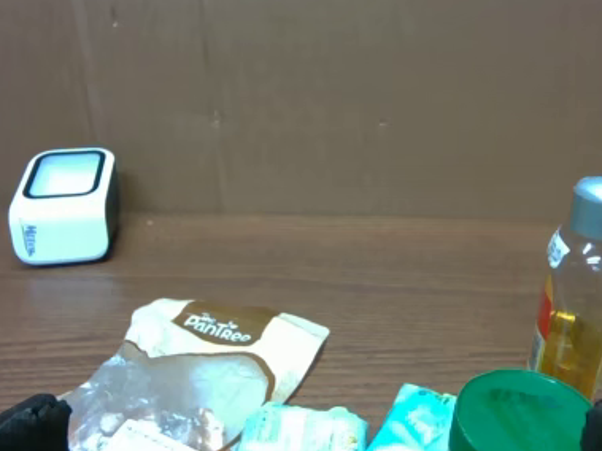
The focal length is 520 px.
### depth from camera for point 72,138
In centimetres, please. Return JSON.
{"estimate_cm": 64.5}

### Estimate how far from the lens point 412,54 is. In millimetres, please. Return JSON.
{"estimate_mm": 550}

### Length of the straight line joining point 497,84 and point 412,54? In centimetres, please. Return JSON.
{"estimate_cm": 9.9}

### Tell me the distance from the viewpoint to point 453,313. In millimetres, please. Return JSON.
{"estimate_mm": 437}

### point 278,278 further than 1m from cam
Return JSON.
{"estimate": false}

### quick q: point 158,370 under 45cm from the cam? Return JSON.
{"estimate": true}

